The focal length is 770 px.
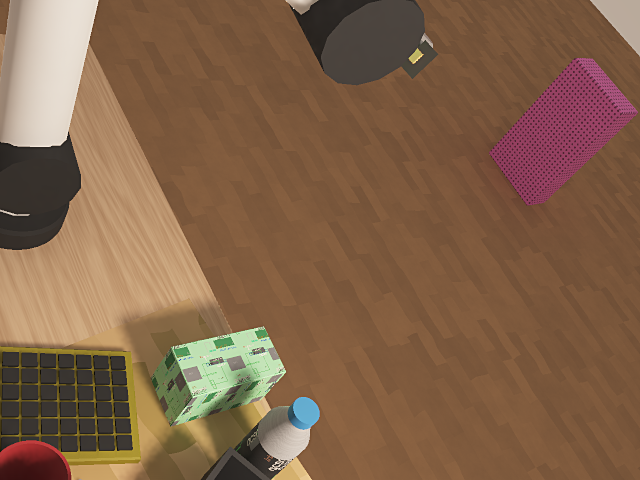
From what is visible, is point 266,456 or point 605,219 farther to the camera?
point 605,219

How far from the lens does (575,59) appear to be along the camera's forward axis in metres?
2.907

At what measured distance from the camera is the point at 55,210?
0.929 metres

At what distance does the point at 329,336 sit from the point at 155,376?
1359 mm

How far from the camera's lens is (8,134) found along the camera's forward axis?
80.8 cm

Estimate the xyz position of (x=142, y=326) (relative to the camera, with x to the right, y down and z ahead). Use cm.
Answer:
(-21.4, 10.4, 92.9)

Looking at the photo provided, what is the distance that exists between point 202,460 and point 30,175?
0.365 meters

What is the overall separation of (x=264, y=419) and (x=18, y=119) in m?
0.399

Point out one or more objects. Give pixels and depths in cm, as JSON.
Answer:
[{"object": "bottle", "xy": [279, 436], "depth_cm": 78.7}]

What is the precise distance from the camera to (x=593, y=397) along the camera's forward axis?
261.2cm

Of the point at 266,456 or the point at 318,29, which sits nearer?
the point at 318,29

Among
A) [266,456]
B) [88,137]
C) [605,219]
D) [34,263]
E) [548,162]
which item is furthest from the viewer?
[605,219]

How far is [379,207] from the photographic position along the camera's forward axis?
2.691 meters

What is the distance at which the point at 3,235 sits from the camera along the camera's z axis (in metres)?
0.881

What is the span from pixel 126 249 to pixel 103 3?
1.927 metres

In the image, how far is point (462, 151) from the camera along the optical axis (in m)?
3.179

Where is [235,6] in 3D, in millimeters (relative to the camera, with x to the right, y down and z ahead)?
(-333, -921, 3035)

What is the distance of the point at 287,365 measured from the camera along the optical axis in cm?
208.2
